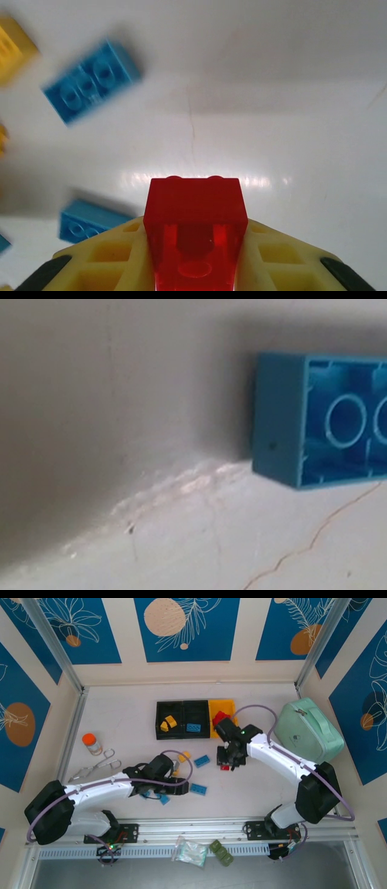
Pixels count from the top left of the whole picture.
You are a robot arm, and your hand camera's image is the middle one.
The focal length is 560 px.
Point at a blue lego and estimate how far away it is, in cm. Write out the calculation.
Pixel: (369, 420)
Edge pixels: (361, 479), (366, 359)
Size in the image = √((366 − 361)² + (479 − 359)²) = 120 px
Actual size ≈ 3.0 cm
Distance = focal length × actual size ÷ size in the image = 560 × 3.0 ÷ 120 = 14.0 cm
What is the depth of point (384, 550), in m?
0.18
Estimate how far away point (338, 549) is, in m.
0.17
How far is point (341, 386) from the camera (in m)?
0.14
